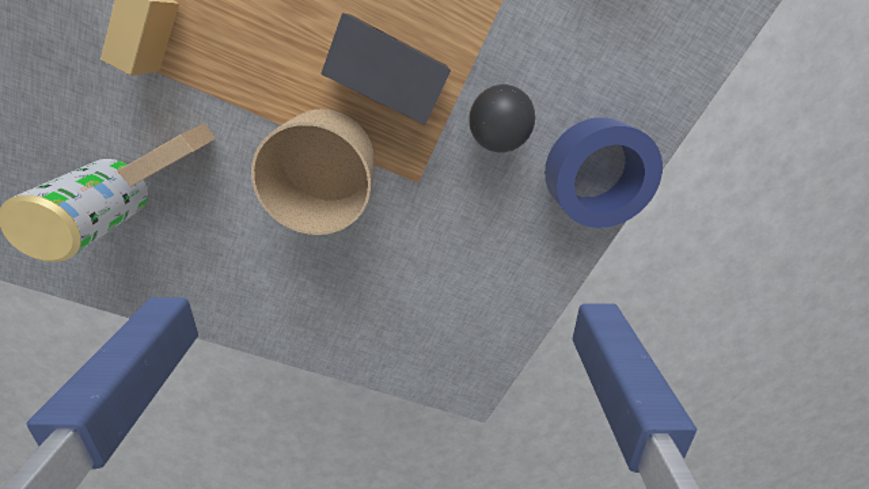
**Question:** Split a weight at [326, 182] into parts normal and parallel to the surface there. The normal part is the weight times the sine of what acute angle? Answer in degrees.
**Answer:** 90

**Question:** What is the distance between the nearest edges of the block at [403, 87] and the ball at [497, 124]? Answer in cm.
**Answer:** 3.8

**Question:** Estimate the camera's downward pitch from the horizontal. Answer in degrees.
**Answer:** 63

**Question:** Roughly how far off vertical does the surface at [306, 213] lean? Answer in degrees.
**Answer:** 2

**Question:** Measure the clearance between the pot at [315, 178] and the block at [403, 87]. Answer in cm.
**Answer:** 3.4

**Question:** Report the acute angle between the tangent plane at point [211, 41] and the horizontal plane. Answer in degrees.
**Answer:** 0

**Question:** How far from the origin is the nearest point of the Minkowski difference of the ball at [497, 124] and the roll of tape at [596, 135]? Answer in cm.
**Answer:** 4.4

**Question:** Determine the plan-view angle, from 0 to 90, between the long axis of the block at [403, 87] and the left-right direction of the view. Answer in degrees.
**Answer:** 26

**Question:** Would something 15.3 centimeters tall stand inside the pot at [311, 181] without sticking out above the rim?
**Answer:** no

